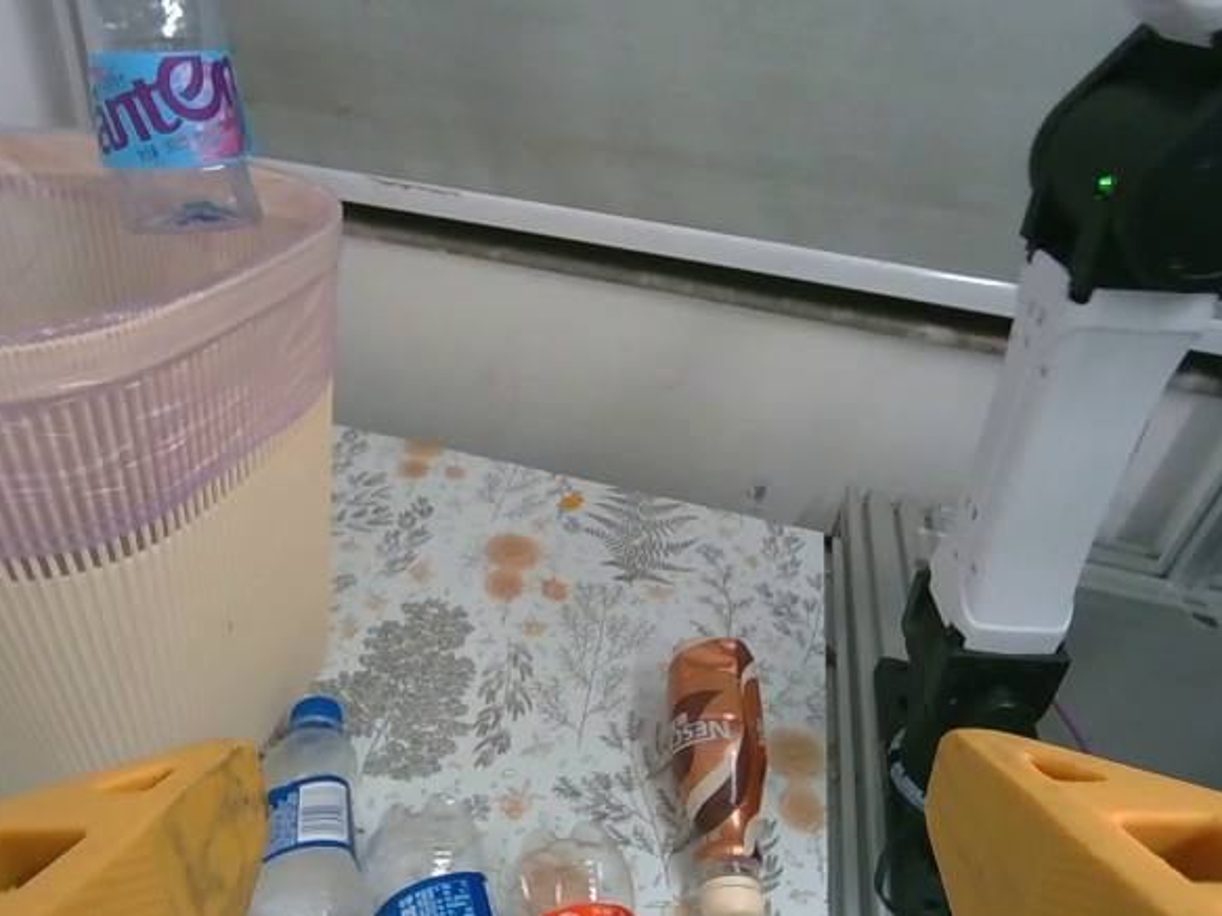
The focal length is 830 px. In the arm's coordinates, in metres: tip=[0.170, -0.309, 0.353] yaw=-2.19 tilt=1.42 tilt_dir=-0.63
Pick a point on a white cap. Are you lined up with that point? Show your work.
White cap: at (730, 898)
Going straight down, the gripper lands: below the image
Gap right in the image ~ 0.100 m
Gap up in the image ~ 0.166 m
Image right, in the arm's axes = (cos(yaw), sin(yaw)) = (cos(-2.19), sin(-2.19)) = (-0.580, -0.814)
Image up, in the arm's axes = (-sin(yaw), cos(yaw)) = (0.814, -0.580)
Move = gap right * image right + gap up * image up = 0.100 * (-0.580, -0.814) + 0.166 * (0.814, -0.580) = (0.077, -0.178) m
New position = tip + move = (0.170, -0.309) + (0.077, -0.178) = (0.247, -0.487) m
Distance to move = sqrt(0.077**2 + (-0.178)**2) = 0.194 m
Lined up (within 0.02 m)? 0.194 >= 0.02, so no
